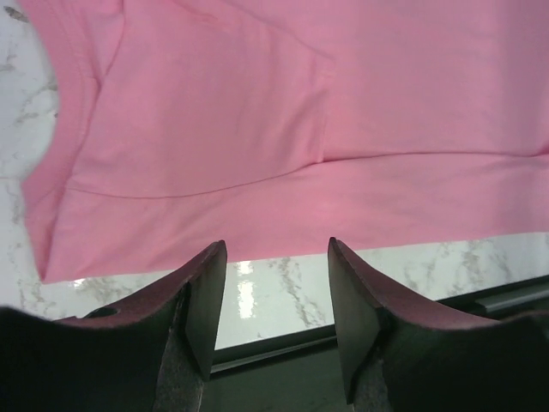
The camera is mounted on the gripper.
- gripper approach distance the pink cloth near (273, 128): 17.1 cm.
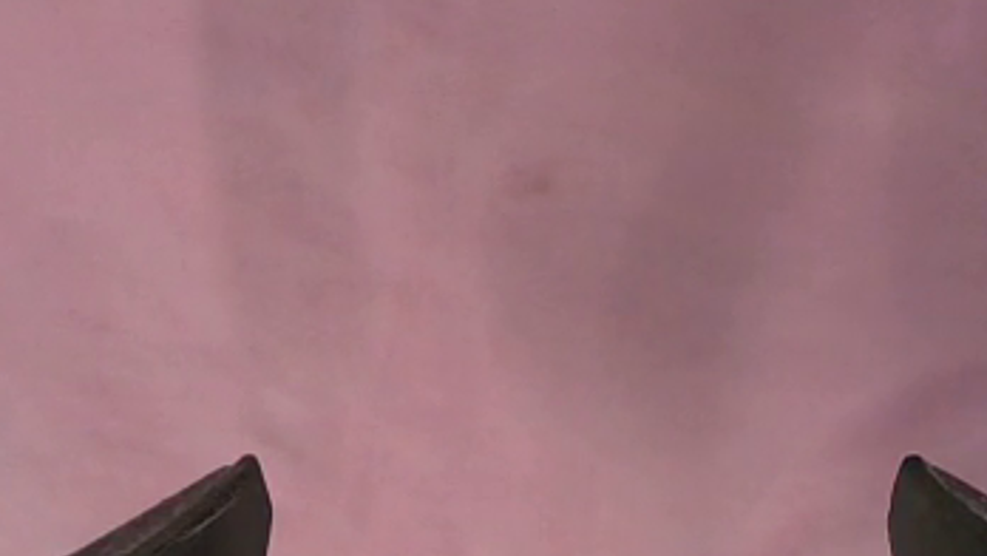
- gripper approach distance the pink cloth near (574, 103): 6.6 cm.
